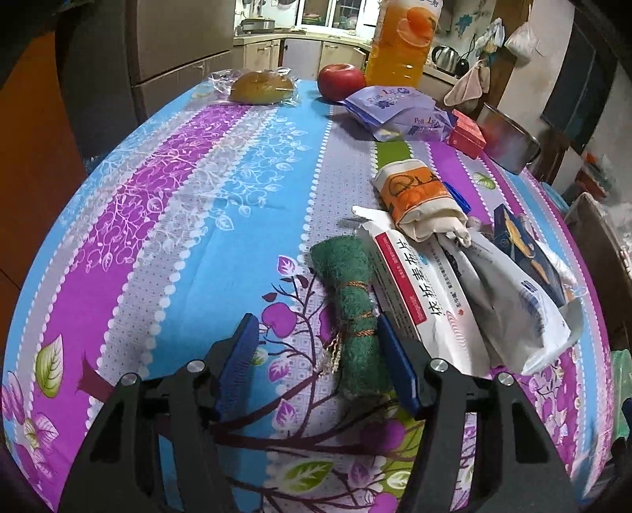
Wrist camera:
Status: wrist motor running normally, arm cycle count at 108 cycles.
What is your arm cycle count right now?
My arm cycle count is 108 cycles.

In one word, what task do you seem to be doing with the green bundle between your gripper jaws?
Grasping

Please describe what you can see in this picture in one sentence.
My two black gripper jaws are on either side of a dark green bundle on a table with a colourful leaf-patterned cloth, with packets, a red apple and an orange bottle further back and a kitchen behind.

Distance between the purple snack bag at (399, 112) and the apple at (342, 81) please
Approximately 4.7 inches.

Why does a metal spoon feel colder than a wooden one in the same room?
Metal conducts heat away from your hand faster than wood does.

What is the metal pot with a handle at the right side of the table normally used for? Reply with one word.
Cooking

